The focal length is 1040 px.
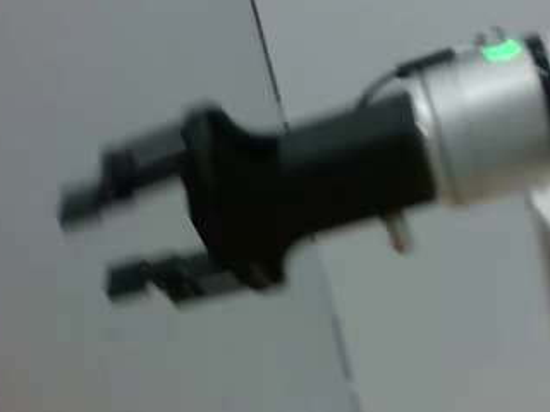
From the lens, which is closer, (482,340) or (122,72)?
(122,72)

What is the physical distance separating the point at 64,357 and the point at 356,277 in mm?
337

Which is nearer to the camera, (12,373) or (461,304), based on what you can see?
(12,373)

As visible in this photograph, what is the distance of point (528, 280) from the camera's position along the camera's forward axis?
832 millimetres

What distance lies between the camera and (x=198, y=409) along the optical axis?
72.0 centimetres

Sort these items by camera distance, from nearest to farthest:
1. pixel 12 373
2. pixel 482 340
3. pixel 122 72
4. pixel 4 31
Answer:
pixel 12 373 < pixel 4 31 < pixel 122 72 < pixel 482 340

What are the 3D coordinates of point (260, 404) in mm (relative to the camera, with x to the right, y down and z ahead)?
(-11, 150, 783)

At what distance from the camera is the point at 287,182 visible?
1.482 feet

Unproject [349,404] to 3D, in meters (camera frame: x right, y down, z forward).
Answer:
(0.064, 0.171, 0.894)

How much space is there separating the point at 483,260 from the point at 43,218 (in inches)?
14.64

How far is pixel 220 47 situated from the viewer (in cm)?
87.5

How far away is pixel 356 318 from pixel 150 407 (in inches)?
10.63

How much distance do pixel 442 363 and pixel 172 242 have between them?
263mm

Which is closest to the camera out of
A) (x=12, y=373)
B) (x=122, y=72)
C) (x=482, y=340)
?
(x=12, y=373)

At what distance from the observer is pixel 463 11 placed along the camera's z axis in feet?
2.79

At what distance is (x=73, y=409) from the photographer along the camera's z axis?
619 millimetres

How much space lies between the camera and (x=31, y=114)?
2.177 ft

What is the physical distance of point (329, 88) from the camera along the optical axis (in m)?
0.90

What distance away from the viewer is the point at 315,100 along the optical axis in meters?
0.91

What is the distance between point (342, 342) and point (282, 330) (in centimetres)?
8.8

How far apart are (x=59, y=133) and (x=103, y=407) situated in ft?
0.59

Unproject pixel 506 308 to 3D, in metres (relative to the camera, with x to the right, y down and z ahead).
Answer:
(0.183, 0.082, 0.841)
